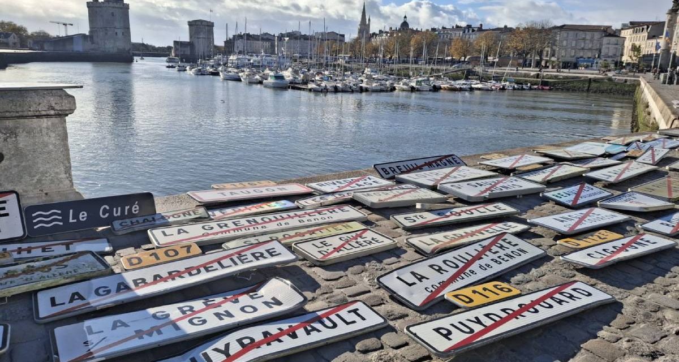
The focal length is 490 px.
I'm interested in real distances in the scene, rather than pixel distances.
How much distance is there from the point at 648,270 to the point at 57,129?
7088mm

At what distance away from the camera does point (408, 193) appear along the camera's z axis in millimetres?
7734

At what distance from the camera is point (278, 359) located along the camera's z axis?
345 centimetres

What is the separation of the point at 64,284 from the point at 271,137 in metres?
24.2

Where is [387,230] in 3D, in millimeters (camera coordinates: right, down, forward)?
(632, 647, 6395)

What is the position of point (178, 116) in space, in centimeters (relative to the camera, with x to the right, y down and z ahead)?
(-1178, -474, 3581)

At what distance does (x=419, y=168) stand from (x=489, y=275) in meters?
4.81

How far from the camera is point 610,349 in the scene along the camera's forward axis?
383 centimetres

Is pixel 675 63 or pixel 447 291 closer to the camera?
pixel 447 291

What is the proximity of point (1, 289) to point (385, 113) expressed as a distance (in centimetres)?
3995

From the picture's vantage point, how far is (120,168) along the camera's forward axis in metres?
19.9

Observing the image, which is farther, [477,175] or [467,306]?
[477,175]

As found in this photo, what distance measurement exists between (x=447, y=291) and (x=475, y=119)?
3856 cm

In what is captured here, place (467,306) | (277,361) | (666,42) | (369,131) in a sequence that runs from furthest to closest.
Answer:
1. (666,42)
2. (369,131)
3. (467,306)
4. (277,361)

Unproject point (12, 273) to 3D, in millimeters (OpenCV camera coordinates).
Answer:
(-2885, 817, 4320)

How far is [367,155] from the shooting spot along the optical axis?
79.4 feet

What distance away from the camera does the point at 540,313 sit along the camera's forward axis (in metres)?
4.16

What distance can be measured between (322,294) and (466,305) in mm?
1287

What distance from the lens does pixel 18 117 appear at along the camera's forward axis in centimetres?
567

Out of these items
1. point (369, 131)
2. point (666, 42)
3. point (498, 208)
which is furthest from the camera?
point (666, 42)

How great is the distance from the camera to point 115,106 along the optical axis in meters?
40.3

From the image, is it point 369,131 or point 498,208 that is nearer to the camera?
point 498,208

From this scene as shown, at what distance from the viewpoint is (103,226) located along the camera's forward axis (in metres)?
5.91
